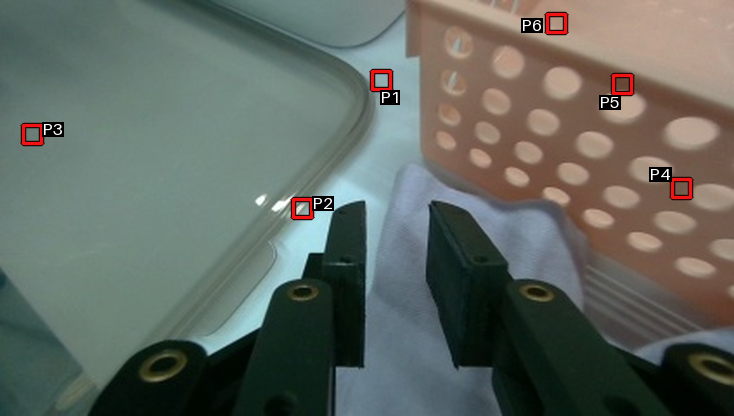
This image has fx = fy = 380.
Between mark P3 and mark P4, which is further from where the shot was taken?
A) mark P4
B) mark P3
B)
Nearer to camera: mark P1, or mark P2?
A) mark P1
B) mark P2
B)
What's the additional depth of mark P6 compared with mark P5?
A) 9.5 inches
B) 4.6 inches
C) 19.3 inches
B)
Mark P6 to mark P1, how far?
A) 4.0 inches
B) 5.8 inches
A)
